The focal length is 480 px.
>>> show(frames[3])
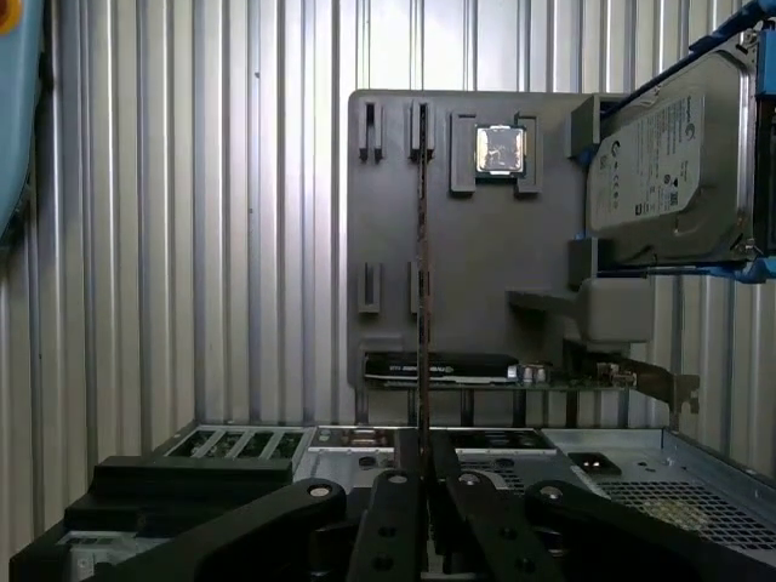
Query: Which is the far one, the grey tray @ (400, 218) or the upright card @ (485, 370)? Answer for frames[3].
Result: the grey tray
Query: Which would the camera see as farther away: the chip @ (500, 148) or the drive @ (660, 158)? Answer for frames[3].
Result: the chip
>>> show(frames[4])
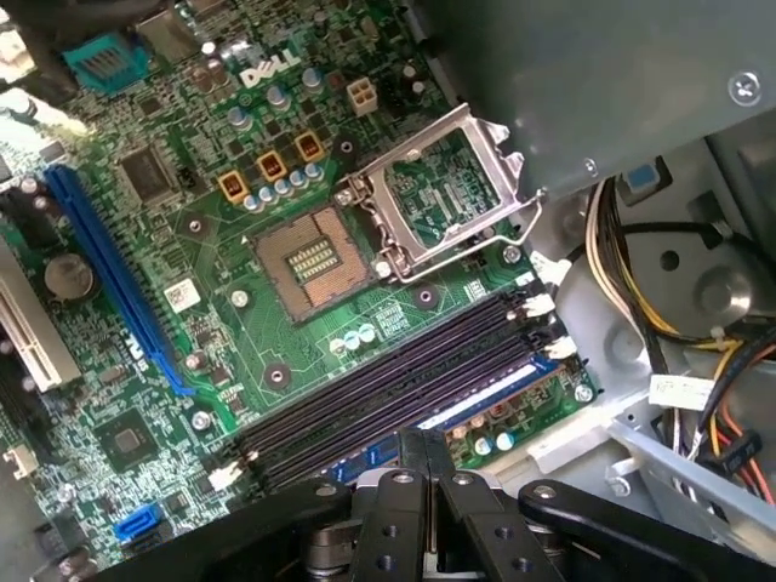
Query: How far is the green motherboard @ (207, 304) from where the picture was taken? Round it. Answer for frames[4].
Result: 8 inches
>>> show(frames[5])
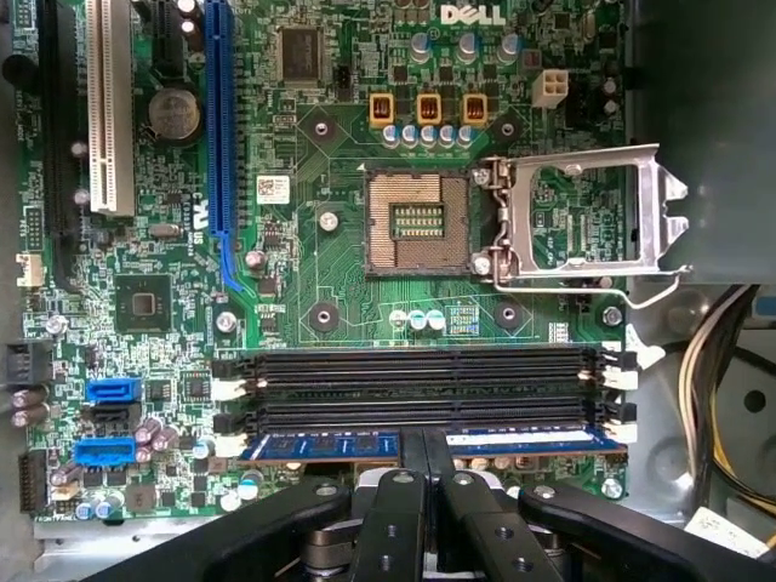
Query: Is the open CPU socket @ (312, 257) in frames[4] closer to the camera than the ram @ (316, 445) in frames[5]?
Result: no
